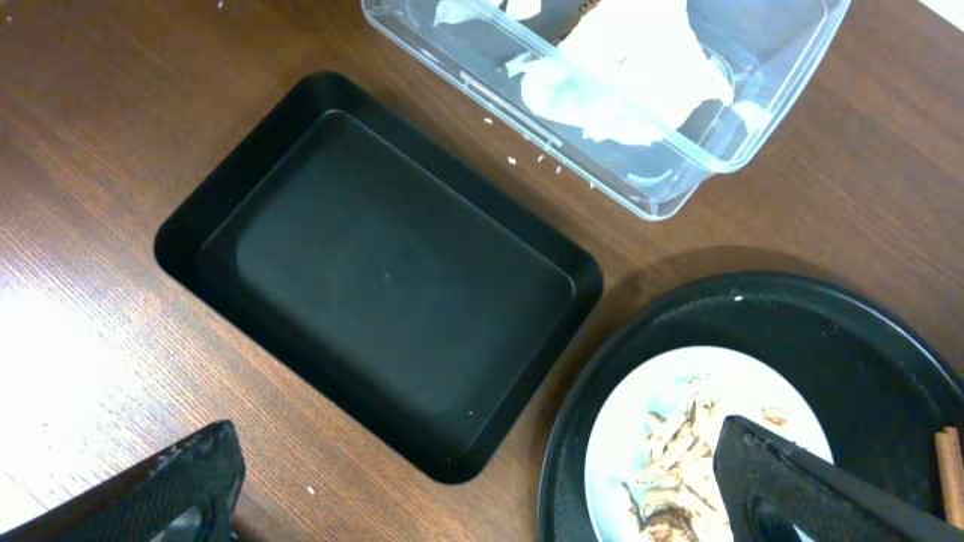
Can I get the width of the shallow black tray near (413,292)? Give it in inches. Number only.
10.9

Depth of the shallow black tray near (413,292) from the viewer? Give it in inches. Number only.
14.7

